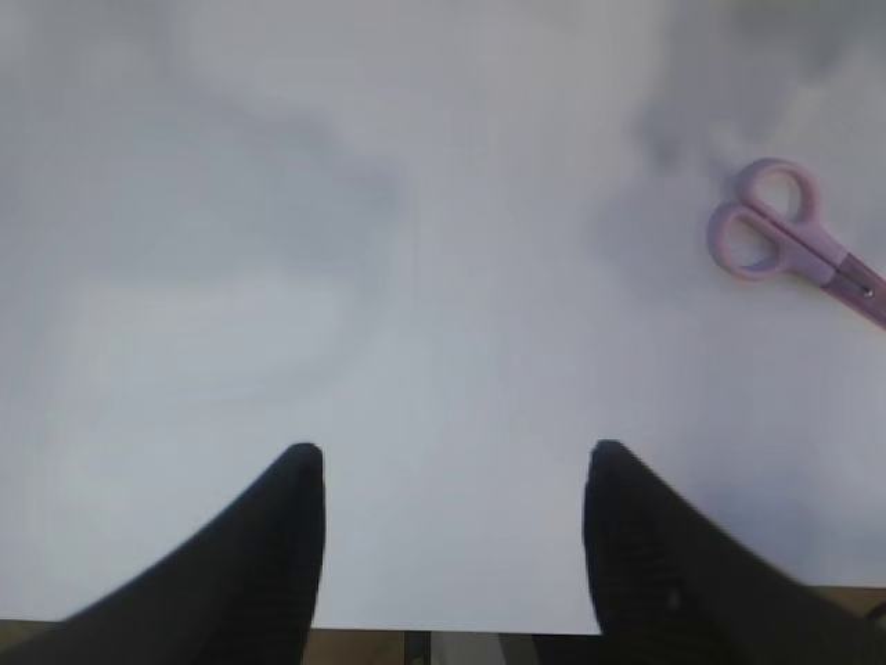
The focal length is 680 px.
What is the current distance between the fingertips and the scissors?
24.1 centimeters.

